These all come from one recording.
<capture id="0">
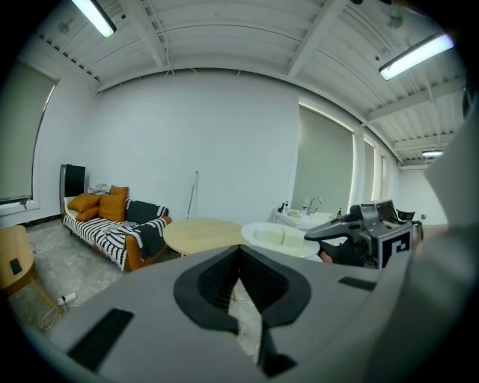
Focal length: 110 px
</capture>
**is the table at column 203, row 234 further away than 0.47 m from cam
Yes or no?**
yes

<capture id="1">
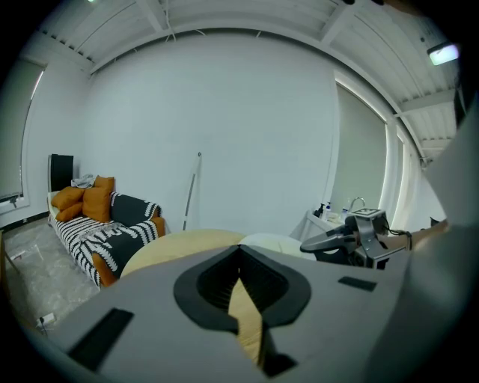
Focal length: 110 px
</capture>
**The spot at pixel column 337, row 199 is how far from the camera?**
I'd estimate 0.9 m.

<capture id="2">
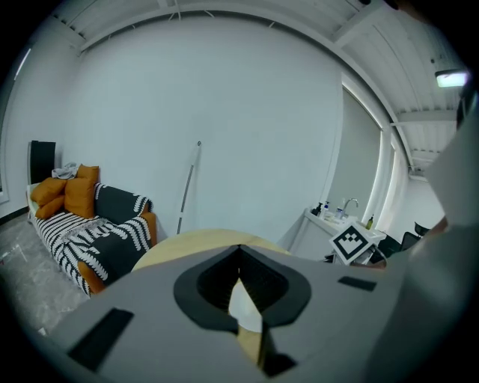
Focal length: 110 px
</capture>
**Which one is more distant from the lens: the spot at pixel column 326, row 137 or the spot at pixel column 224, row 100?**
The spot at pixel column 326, row 137 lies farther out.

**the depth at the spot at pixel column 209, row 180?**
The spot at pixel column 209, row 180 sits about 0.8 m away.

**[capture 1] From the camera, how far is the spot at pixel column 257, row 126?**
Approximately 0.8 m.

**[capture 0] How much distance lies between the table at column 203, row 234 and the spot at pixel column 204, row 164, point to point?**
Around 0.9 m.

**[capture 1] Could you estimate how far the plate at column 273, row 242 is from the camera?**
The plate at column 273, row 242 sits about 0.2 m away.

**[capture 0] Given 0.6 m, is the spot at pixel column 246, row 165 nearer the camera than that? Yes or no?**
no

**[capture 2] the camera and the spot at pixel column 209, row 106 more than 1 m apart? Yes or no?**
no

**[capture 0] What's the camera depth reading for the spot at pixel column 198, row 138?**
Looks like 1.2 m.

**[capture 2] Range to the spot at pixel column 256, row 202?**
The spot at pixel column 256, row 202 sits about 0.9 m away.

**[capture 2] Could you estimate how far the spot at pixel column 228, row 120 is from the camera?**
I'd estimate 0.7 m.

